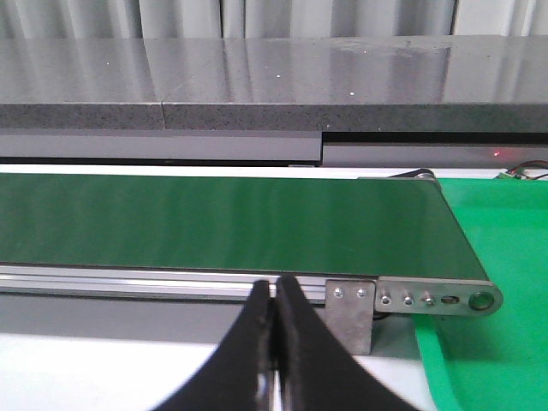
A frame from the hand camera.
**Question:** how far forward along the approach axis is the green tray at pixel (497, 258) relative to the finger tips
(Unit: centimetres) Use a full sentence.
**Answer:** In the pointing direction, the distance still to close between the jaws and the green tray at pixel (497, 258) is 24.7 cm.

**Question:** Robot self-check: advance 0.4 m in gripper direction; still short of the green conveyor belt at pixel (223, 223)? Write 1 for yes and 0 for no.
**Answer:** 0

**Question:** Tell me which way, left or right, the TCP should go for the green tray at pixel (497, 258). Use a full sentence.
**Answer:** Compared with the jaws, the green tray at pixel (497, 258) is off to the right.

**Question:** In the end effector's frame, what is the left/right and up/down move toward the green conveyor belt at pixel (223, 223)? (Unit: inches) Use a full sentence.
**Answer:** Aligning the claw with the green conveyor belt at pixel (223, 223) in the tool frame takes 1.6 in to the left and 2.8 in down.

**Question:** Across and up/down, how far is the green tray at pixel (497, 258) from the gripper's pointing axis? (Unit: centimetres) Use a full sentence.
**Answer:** The sideways and vertical offset from the gripper's axis to the green tray at pixel (497, 258) is 20.8 cm to the right and 12.1 cm down.

